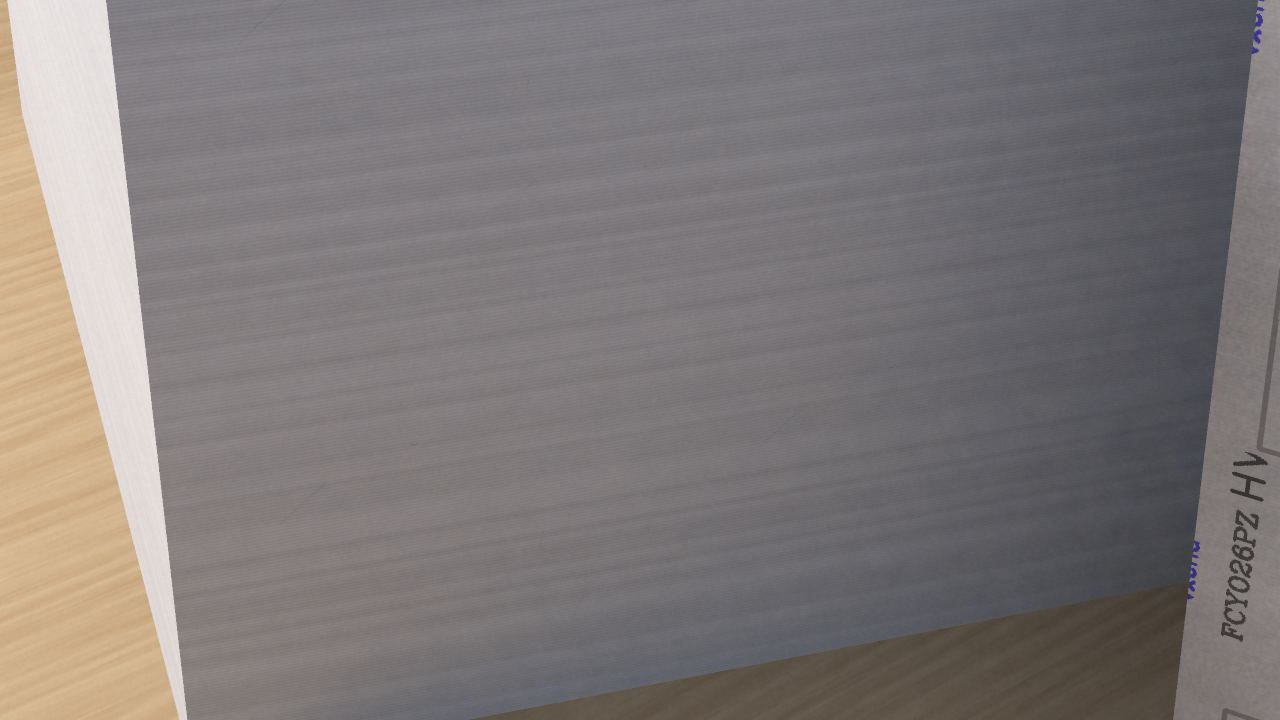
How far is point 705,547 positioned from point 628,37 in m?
0.100

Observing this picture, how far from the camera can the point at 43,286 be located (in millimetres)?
608

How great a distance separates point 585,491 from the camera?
44.4 centimetres

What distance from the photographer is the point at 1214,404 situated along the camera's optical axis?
0.396m

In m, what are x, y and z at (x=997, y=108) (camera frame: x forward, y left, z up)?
(0.433, -0.060, 0.042)

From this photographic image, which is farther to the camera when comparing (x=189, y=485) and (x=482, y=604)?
(x=482, y=604)

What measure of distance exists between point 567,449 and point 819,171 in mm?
64

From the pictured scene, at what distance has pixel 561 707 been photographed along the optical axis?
46.2 cm

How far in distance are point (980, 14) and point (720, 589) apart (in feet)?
0.373

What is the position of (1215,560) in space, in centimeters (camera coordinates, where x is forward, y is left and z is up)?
(40.8, -9.1, -3.2)

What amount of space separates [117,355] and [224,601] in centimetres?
6.3

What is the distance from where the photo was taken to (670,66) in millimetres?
410

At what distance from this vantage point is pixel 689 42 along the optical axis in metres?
0.409

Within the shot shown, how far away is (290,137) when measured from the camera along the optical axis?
1.300 feet

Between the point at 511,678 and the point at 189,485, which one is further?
the point at 511,678

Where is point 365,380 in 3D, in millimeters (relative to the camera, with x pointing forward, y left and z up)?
(420, 45, -3)

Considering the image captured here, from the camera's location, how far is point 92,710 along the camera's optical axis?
46.2 centimetres

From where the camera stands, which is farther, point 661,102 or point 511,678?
point 511,678

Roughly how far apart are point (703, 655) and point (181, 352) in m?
0.118

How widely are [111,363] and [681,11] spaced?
149mm

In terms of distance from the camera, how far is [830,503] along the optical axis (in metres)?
0.461
